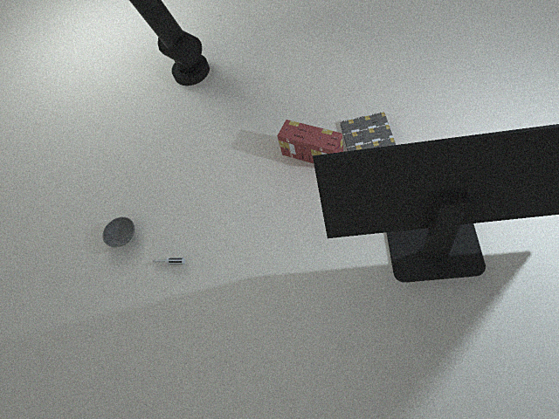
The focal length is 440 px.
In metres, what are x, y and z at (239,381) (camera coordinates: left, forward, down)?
(0.094, 1.042, 0.410)

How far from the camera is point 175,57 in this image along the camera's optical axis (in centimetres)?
146.3

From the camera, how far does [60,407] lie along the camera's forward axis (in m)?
1.086

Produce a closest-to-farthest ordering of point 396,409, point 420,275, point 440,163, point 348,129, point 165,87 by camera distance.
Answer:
point 440,163, point 396,409, point 420,275, point 348,129, point 165,87

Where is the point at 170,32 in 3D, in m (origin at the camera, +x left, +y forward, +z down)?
(0.346, 1.397, -0.563)

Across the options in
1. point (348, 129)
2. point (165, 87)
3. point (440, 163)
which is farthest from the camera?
point (165, 87)

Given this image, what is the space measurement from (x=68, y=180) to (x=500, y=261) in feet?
4.309

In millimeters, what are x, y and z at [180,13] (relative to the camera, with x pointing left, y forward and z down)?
(405, 1793, -802)

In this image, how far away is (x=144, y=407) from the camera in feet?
3.450

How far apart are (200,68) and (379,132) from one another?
0.684 meters

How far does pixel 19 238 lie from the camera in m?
1.366

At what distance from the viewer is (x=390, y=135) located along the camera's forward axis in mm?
1298

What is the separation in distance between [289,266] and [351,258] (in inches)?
6.47

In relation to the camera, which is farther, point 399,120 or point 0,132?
point 0,132

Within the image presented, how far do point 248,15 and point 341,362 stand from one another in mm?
1338

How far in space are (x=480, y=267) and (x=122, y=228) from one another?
3.261 feet

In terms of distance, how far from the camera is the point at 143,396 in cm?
106.4

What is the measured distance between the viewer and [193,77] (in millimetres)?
1542

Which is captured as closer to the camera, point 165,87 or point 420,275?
point 420,275

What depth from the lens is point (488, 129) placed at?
1.267 meters

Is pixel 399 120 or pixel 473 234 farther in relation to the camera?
pixel 399 120

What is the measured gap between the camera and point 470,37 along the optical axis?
145.3cm

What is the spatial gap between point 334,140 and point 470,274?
49.4cm
